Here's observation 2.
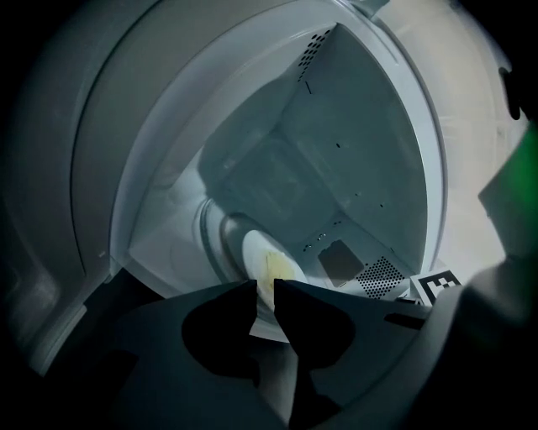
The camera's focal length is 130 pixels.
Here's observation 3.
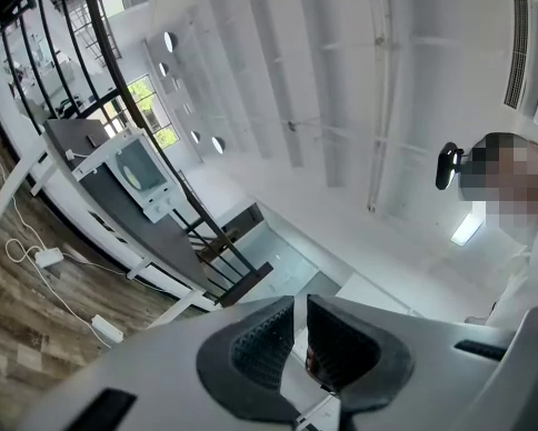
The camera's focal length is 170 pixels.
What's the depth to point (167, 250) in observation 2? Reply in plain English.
From the lens, point (167, 250) in observation 2 is about 9.8cm away.
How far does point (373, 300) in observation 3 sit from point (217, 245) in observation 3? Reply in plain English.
The 3D distance between point (217, 245) in observation 3 and point (373, 300) in observation 3 comes to 343.9cm.
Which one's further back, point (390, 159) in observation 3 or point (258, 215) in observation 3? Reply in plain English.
Measured from the camera, the farther of point (390, 159) in observation 3 and point (258, 215) in observation 3 is point (258, 215) in observation 3.
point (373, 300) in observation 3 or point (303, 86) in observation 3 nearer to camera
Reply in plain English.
Of point (373, 300) in observation 3 and point (303, 86) in observation 3, the lower depth value goes to point (373, 300) in observation 3.
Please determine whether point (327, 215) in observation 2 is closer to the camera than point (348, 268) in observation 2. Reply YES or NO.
NO
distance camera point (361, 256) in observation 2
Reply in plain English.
From the lens, point (361, 256) in observation 2 is about 21.1cm away.
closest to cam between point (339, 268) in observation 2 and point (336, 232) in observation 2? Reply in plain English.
Between point (336, 232) in observation 2 and point (339, 268) in observation 2, the nearer to the camera turns out to be point (339, 268) in observation 2.
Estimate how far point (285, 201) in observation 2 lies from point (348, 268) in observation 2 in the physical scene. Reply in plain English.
Between point (348, 268) in observation 2 and point (285, 201) in observation 2, the distance is 19.9cm.
